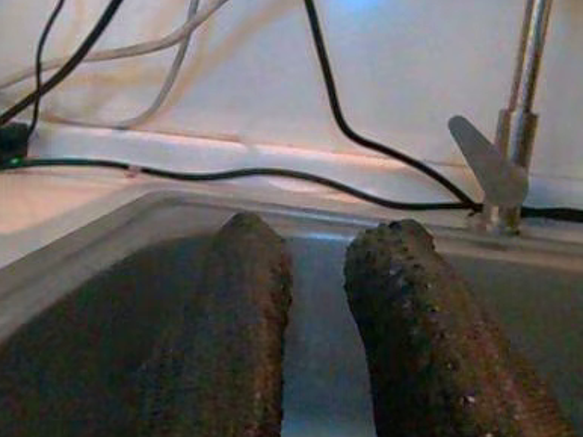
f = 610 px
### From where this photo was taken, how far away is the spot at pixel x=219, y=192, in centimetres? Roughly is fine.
51 centimetres

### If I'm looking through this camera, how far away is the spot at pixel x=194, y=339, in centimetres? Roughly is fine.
7 centimetres

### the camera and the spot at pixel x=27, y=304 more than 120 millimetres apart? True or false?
True

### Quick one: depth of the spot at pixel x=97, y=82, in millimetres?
546 millimetres

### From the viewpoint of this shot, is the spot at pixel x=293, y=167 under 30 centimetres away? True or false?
False

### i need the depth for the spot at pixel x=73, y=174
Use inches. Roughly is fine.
21 inches

